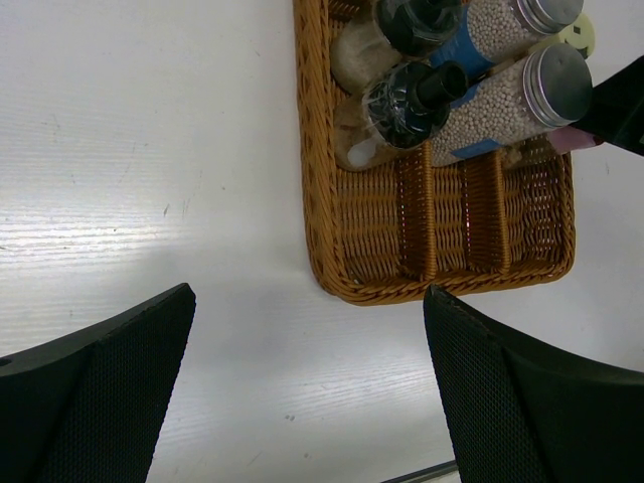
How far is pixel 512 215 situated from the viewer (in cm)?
45.7

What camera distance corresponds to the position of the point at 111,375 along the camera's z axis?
9.1cm

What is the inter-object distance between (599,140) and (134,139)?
373mm

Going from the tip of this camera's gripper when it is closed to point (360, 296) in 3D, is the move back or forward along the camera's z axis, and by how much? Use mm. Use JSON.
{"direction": "forward", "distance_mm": 167}

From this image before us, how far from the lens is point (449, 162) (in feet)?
1.302

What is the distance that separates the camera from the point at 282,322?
355 mm

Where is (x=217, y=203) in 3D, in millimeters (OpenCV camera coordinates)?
(-88, -35, 335)

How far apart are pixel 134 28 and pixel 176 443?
33.5 centimetres

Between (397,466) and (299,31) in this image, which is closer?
(299,31)

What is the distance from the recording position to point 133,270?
1.011 feet

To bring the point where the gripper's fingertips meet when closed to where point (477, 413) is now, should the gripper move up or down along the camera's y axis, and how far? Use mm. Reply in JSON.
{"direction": "down", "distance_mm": 24}

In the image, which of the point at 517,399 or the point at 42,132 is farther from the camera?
the point at 42,132

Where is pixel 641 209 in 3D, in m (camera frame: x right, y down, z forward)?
(0.469, -0.052, 0.574)

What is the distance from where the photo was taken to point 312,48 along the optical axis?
12.47 inches

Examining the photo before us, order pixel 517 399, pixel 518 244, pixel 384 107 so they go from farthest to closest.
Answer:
pixel 518 244 > pixel 384 107 > pixel 517 399

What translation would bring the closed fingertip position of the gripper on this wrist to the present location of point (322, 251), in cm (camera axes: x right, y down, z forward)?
(0.6, -1.2, 16.9)

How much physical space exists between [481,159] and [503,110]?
0.341 feet

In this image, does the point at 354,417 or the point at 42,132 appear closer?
the point at 42,132

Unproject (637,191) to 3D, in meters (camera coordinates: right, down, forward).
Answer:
(0.461, -0.078, 0.571)

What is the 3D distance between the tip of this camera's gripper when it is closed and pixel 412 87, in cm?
18.3

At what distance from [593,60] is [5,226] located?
0.696 m

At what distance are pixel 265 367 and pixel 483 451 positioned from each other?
278 millimetres

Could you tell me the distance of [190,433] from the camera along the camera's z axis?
1.058 ft

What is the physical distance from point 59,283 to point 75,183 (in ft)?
0.246

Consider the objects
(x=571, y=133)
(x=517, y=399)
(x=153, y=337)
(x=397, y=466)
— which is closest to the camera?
(x=517, y=399)

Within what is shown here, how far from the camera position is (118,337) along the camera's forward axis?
0.095 meters

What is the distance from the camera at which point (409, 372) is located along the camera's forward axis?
40.8cm
